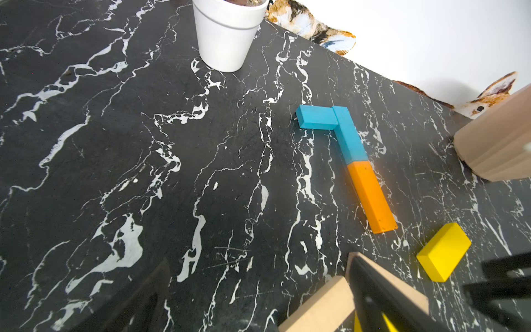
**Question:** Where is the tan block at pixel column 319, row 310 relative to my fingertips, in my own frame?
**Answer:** right: 5.1 centimeters, then down: 9.2 centimeters, then forward: 2.6 centimeters

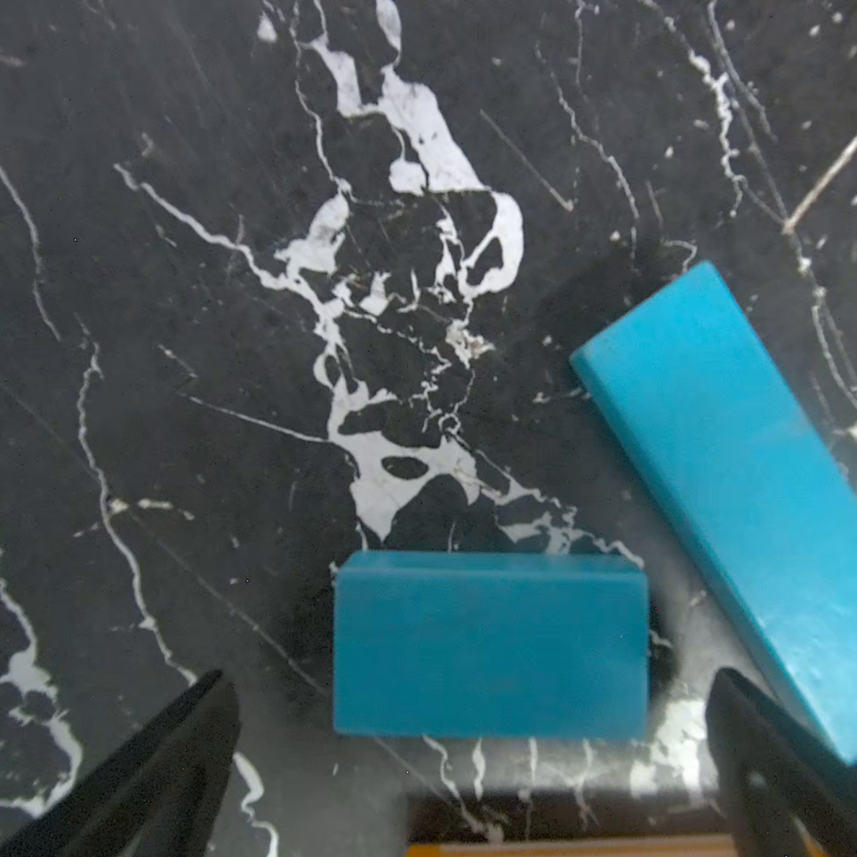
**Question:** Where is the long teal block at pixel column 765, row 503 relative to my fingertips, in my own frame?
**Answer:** right: 5.3 centimeters, then up: 3.5 centimeters, then forward: 1.1 centimeters

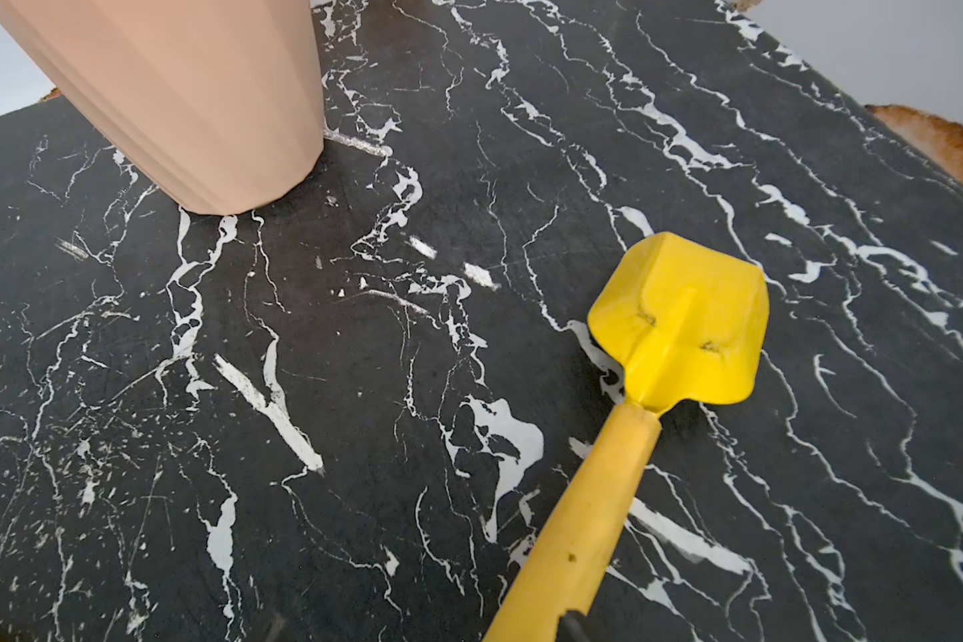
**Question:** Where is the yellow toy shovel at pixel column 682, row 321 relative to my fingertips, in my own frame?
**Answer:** right: 10.0 centimeters, then up: 2.9 centimeters, then forward: 10.4 centimeters

